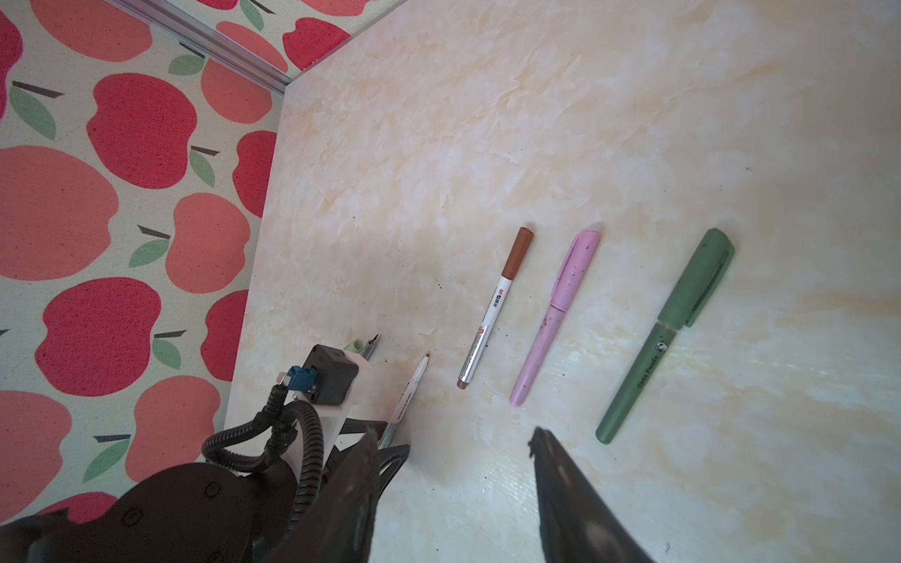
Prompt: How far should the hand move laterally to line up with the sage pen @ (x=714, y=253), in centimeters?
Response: right by 15.0 cm

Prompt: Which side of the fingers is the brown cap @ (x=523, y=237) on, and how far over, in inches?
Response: right by 2.3 in

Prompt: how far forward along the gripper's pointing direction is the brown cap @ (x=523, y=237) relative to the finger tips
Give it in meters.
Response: 0.178 m

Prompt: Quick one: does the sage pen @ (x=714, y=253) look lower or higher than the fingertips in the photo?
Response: higher

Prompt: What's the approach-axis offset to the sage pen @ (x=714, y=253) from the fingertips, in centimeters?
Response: 10.0 cm

